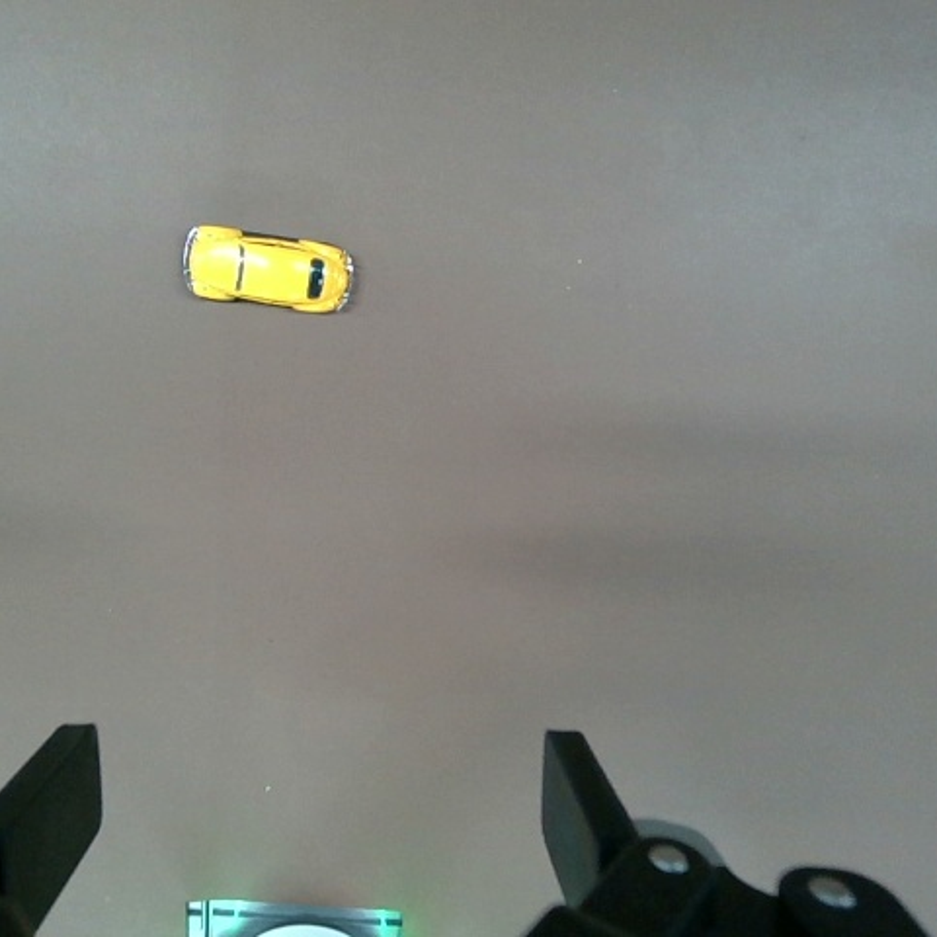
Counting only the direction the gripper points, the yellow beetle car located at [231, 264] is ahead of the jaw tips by 35.0 centimeters.
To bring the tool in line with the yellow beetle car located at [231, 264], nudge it left.
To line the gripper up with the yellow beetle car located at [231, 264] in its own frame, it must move 15.6 centimeters up.
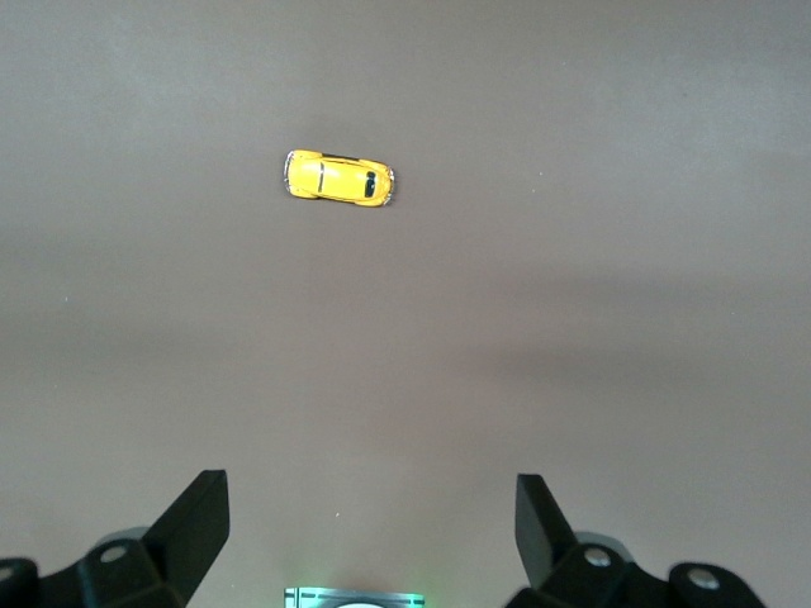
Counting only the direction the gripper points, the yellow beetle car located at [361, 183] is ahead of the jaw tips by 34.9 centimeters.
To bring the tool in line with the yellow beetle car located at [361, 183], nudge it left.
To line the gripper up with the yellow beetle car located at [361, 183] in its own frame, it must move 14.4 centimeters up.
